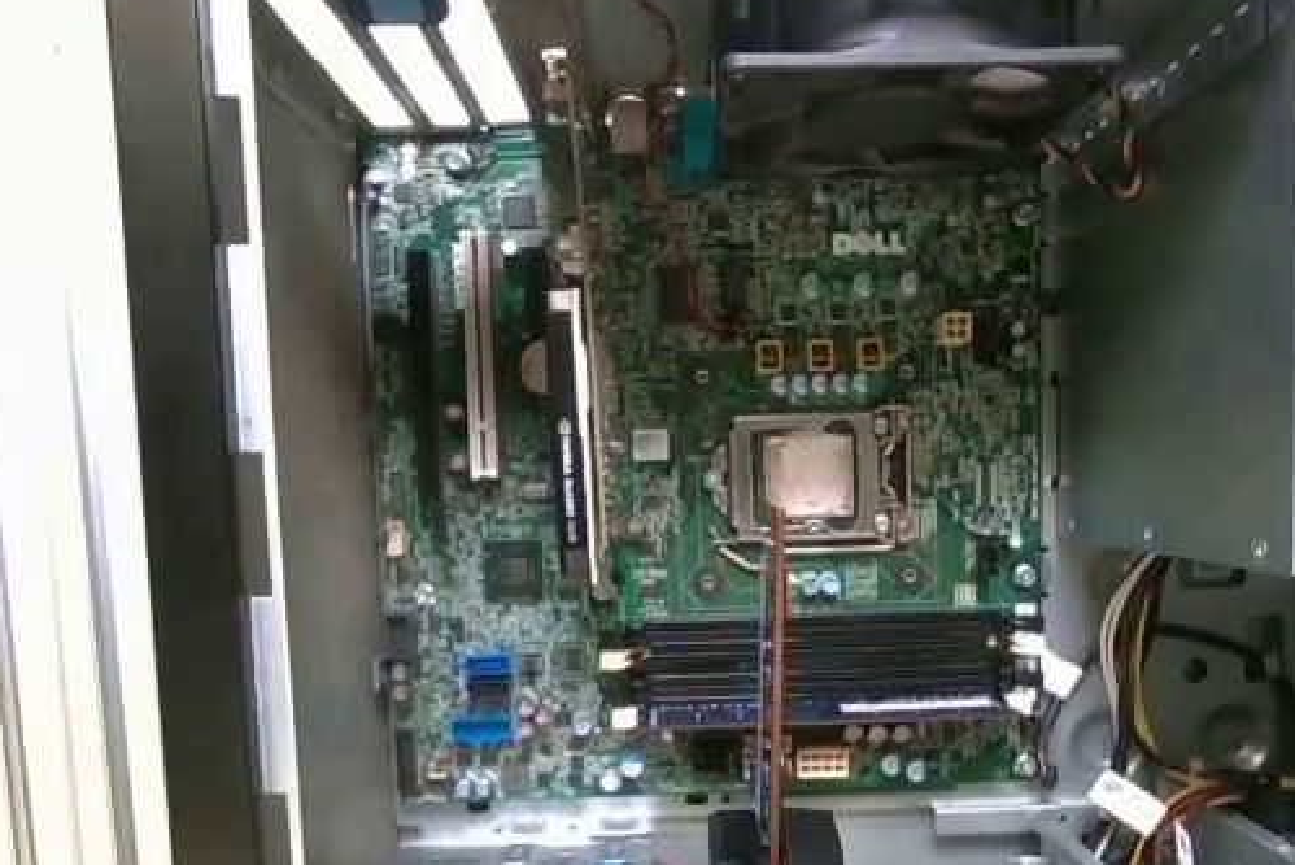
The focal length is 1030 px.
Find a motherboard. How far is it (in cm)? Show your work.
Pixel: (639, 370)
Endpoints: (381, 471), (1040, 456)
Size in the image = sqrt((1040 - 381)**2 + (471 - 456)**2) = 659 px
Actual size ~ 24.3 cm
Depth = focal length * actual size / size in the image = 1030 * 24.3 / 659 = 38.0 cm
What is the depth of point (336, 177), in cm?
35.2
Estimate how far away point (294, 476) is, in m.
0.303
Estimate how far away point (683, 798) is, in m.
0.400
